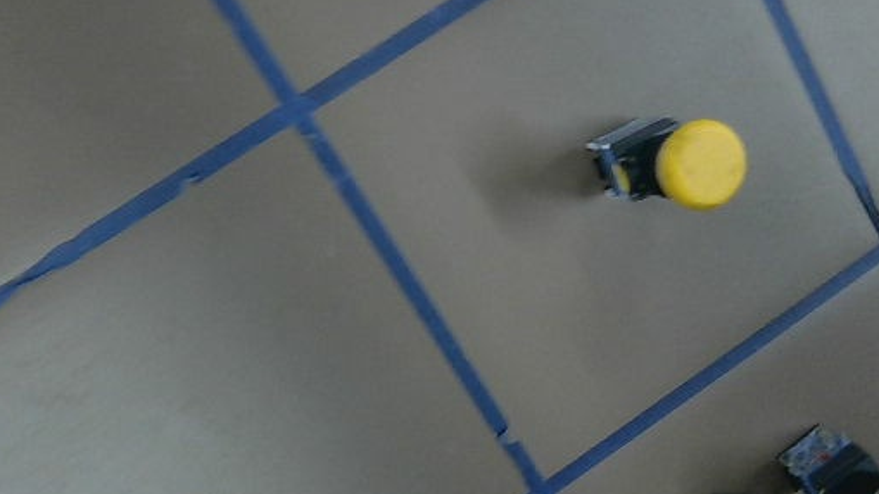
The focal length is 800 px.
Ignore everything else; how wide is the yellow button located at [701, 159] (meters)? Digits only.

0.039

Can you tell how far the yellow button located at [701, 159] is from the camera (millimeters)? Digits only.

332

